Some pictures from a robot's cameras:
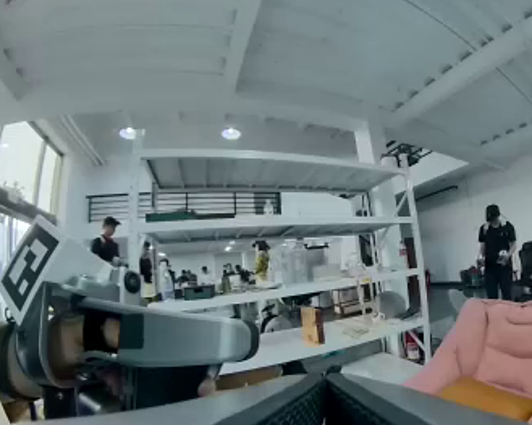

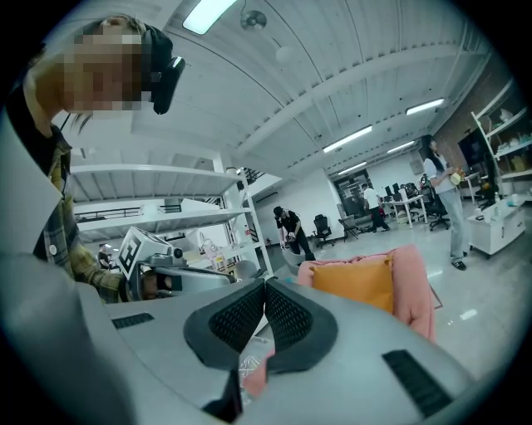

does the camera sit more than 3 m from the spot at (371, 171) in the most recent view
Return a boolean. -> True
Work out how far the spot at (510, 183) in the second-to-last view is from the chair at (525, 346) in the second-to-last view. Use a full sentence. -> The distance from the spot at (510, 183) in the second-to-last view to the chair at (525, 346) in the second-to-last view is 4.67 m.
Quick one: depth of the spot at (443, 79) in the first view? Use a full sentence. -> The camera is separated from the spot at (443, 79) in the first view by 1.92 m.
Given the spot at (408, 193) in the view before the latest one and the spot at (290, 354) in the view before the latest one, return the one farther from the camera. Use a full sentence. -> For the spot at (408, 193) in the view before the latest one versus the spot at (290, 354) in the view before the latest one, the deeper object is the spot at (408, 193) in the view before the latest one.
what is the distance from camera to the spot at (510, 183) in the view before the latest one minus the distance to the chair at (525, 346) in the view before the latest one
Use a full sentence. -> The depth of the spot at (510, 183) in the view before the latest one exceeds that of the chair at (525, 346) in the view before the latest one by 2.73 m.
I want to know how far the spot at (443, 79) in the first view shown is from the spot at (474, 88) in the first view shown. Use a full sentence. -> The actual distance between the spot at (443, 79) in the first view shown and the spot at (474, 88) in the first view shown is close to 0.55 m.
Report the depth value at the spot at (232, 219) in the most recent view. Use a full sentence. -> The depth of the spot at (232, 219) in the most recent view is 1.79 m.
